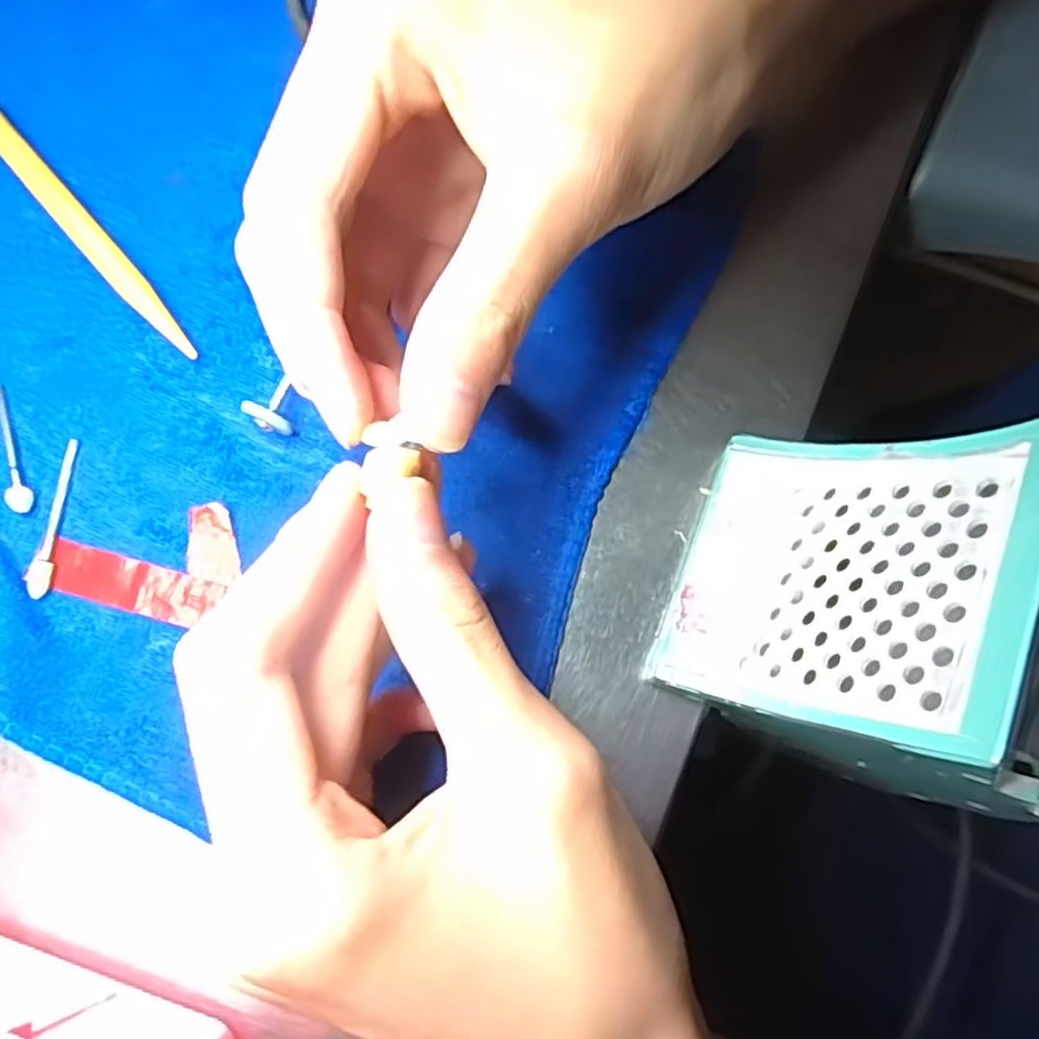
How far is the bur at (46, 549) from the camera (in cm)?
21.5
